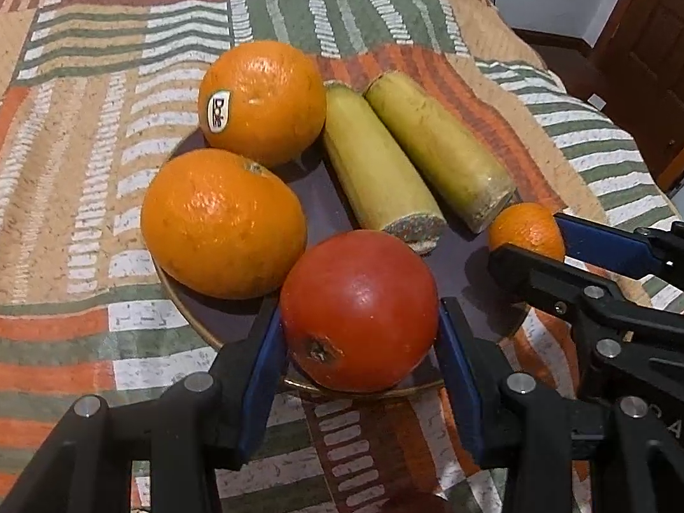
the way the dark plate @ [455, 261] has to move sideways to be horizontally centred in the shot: left.
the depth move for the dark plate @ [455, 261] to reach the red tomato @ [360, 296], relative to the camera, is closer
